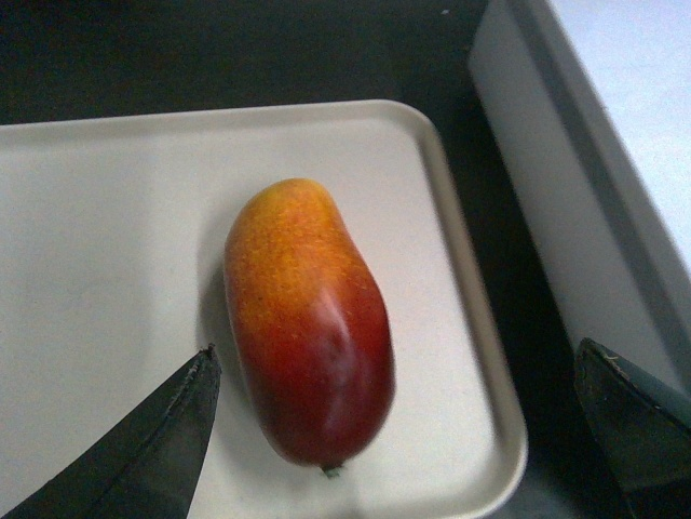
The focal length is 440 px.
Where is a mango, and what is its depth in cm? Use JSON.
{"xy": [307, 323], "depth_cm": 15.3}
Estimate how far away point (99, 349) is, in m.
0.201
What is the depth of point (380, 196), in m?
0.243
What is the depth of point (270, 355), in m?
0.150
